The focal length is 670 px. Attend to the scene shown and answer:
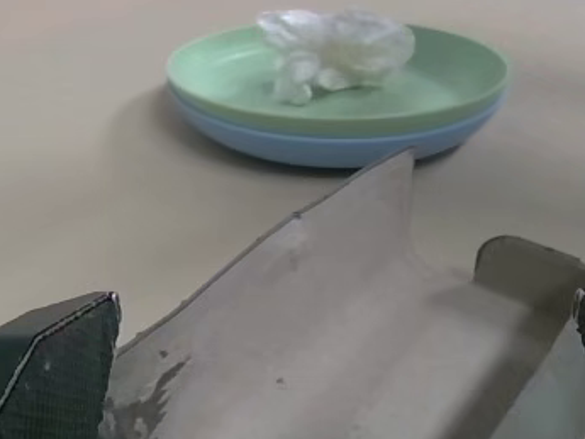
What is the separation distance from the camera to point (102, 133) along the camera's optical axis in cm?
38.5

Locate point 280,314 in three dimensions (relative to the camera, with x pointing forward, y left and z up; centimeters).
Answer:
(20.6, 0.4, -3.0)

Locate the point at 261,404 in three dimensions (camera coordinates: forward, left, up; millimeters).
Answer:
(203, 9, -57)

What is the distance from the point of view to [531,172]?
333 mm

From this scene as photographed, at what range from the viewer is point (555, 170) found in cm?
33.4

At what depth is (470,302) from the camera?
0.808 feet

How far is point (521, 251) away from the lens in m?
0.230

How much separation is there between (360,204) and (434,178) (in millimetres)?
110

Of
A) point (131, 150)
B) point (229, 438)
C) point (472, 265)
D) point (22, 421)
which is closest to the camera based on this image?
point (22, 421)

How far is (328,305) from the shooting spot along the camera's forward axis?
225 mm

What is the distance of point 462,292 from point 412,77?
0.199 metres

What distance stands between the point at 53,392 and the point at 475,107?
0.287 m

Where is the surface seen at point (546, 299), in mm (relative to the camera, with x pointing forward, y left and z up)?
(232, -89, -28)

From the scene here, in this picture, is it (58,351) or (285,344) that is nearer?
(58,351)

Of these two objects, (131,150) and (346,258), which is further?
(131,150)

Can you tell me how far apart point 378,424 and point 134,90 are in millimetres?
303

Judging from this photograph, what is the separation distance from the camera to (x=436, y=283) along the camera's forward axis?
10.06 inches

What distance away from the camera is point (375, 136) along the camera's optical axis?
30.7cm

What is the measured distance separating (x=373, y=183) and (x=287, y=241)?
47 millimetres

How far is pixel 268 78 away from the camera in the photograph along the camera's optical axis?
41.8cm

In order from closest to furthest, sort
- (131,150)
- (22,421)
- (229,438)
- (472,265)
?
(22,421), (229,438), (472,265), (131,150)

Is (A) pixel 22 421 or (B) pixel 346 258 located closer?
(A) pixel 22 421

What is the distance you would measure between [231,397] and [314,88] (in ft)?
0.792
